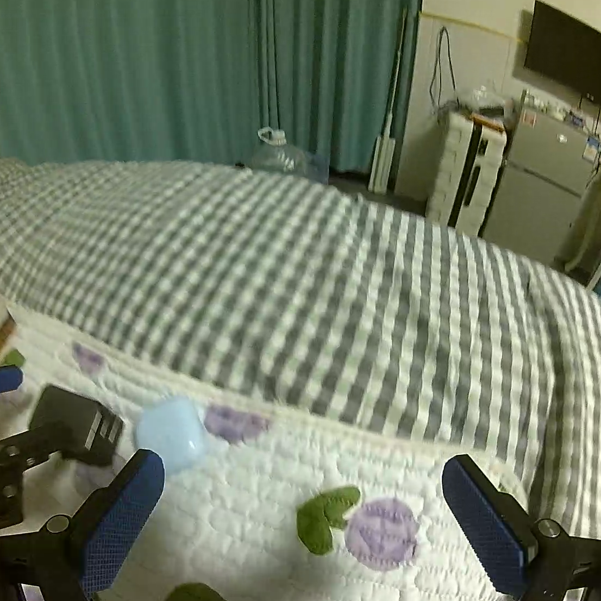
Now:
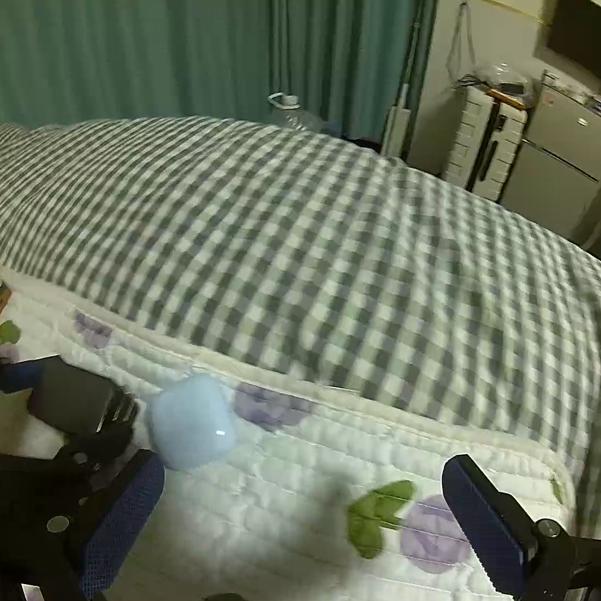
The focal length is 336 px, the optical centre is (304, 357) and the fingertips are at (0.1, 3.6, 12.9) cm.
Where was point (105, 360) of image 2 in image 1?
[98, 383]
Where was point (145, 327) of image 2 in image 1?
[132, 356]
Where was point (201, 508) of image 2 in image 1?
[175, 509]
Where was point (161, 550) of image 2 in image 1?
[143, 545]
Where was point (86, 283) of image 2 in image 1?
[82, 317]
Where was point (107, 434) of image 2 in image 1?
[95, 447]
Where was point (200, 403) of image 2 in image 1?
[177, 420]
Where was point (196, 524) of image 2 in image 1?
[171, 522]
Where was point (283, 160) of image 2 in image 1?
[253, 205]
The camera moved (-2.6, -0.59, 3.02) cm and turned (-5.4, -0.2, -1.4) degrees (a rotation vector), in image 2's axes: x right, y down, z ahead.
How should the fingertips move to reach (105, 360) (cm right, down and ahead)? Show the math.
Same point in image 1: (98, 383)
Lens distortion: too large to triangulate
Estimated depth ≈ 19.7 cm
Right of the camera ≈ -13.3 cm
Down from the camera ≈ 0.2 cm
Offset = (right, down, depth) − fingertips = (-13.3, 0.2, 19.7) − (0.1, 3.6, 12.9) = (-13.4, -3.4, 6.8) cm
Would the fingertips close on that exact spot? no
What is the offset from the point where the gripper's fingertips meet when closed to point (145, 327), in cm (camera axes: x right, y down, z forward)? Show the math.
Same point in image 1: (132, 356)
Lens distortion: too large to triangulate
Estimated depth ≈ 20.2 cm
Right of the camera ≈ -10.4 cm
Down from the camera ≈ -1.9 cm
Offset = (right, down, depth) − fingertips = (-10.4, -1.9, 20.2) − (0.1, 3.6, 12.9) = (-10.5, -5.5, 7.3) cm
Would the fingertips close on that exact spot? no
